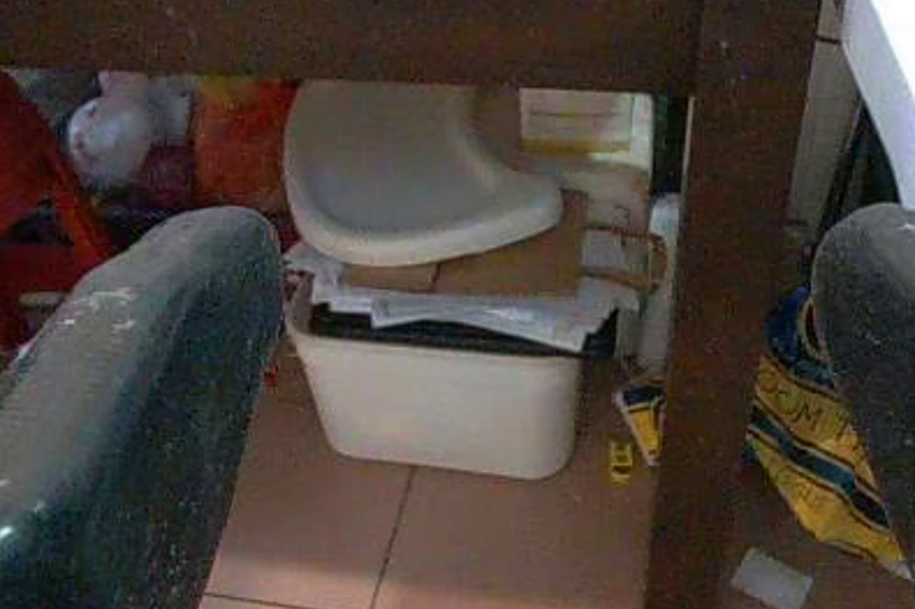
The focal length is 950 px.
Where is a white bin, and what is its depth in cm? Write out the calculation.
Position in the image: (464, 411)
Opposite edges: (302, 363), (573, 436)
Size in the image = sqrt((573 - 302)**2 + (436 - 363)**2) = 281 px
True size ~ 30.2 cm
Depth = focal length * true size / size in the image = 950 * 30.2 / 281 = 102.1 cm
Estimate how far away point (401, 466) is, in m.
1.098
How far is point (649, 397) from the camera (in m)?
1.027
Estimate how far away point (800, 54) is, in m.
0.488
